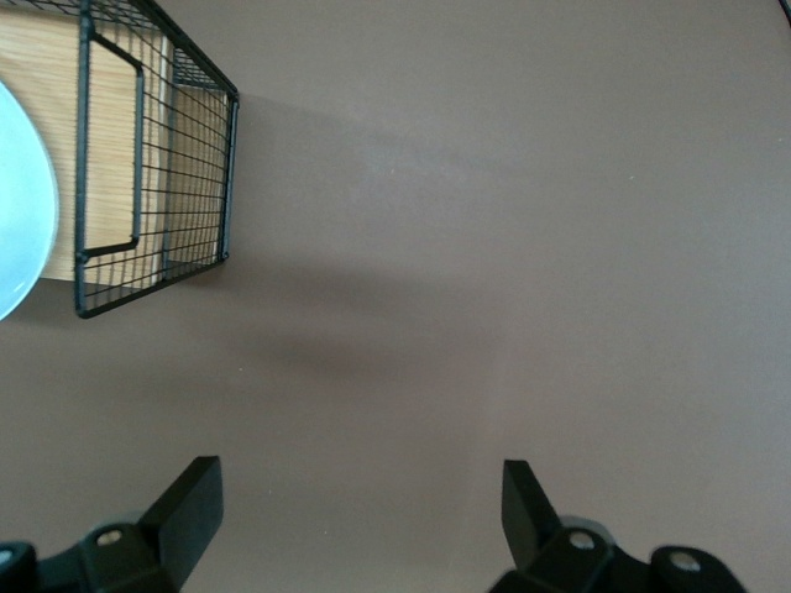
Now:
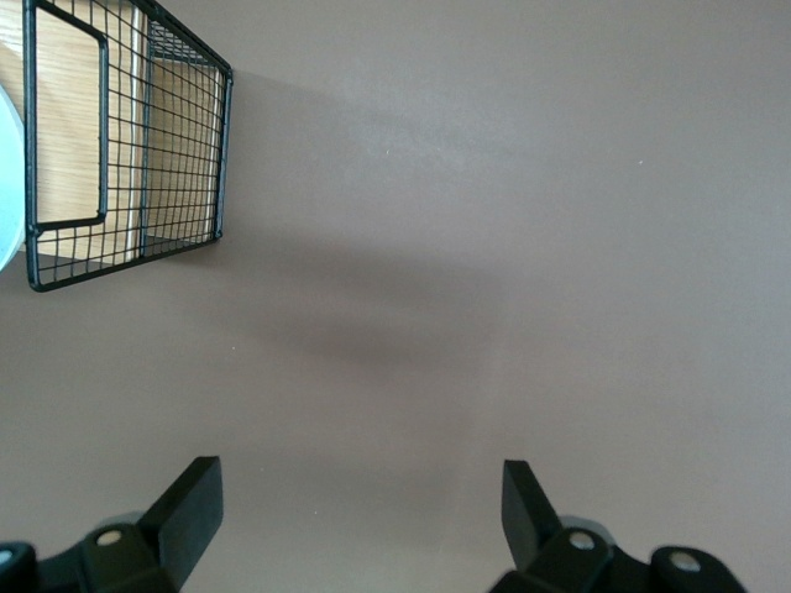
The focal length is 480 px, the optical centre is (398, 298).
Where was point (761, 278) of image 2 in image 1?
[744, 285]
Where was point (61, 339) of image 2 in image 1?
[60, 365]
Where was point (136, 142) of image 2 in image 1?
[162, 167]
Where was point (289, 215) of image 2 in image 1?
[296, 235]
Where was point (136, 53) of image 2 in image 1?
[164, 80]
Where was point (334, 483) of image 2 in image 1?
[343, 501]
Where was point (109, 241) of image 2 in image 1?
[138, 266]
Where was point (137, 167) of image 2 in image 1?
[162, 191]
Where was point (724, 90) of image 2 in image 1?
[705, 111]
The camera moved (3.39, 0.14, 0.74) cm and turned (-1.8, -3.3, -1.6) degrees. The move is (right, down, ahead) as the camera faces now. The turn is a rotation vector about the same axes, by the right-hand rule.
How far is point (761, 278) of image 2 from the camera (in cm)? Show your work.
Same point in image 1: (744, 285)
Lens distortion: small
Without the rotation = (744, 285) rotated by (1.8, 3.3, 1.6) degrees = (789, 279)
Shift in x = 789 - 761 = 28 px
Pixels from centre = 789 - 398 = 391 px
Depth = (focal length * move right - pixels from centre * move ahead) / shift = (480 * 3.39 - 391 * 0.74) / 28 = (1627.2 - 289.34) / 28 = 1337.86 / 28 = 47.8 cm
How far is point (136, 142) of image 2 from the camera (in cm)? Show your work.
Same point in image 1: (162, 167)
Lens distortion: small
Without the rotation = (162, 167) rotated by (1.8, 3.3, 1.6) degrees = (197, 148)
Shift in x = 197 - 136 = 61 px
Pixels from centre = 197 - 398 = -201 px
Depth = (focal length * move right - pixels from centre * move ahead) / shift = (480 * 3.39 - (-201) * 0.74) / 61 = (1627.2 - (-148.74)) / 61 = 1775.94 / 61 = 29.1 cm
